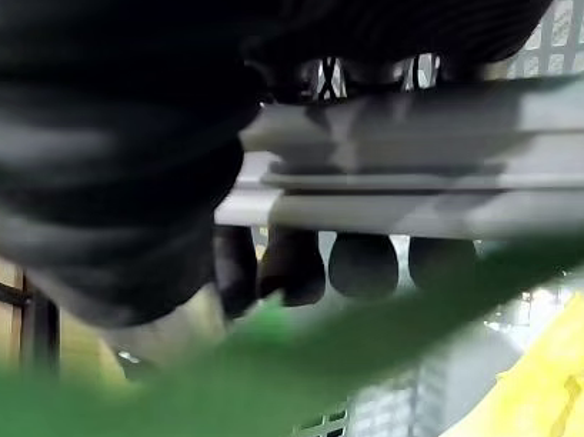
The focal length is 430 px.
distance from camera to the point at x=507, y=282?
Approx. 3.3 in
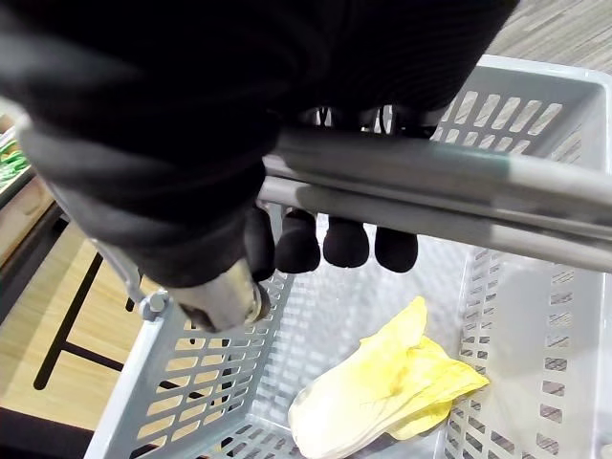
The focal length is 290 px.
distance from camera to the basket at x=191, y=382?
Approx. 9.5 in
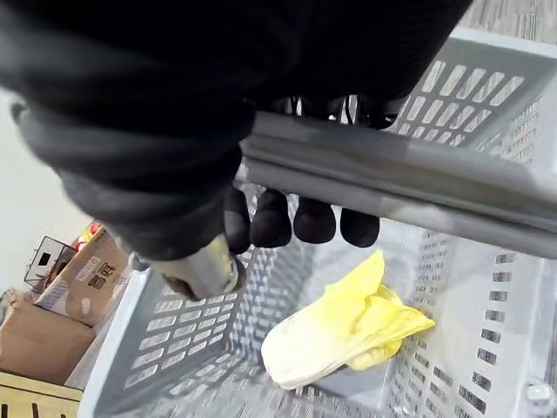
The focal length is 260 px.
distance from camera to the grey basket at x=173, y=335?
Approx. 9.6 in
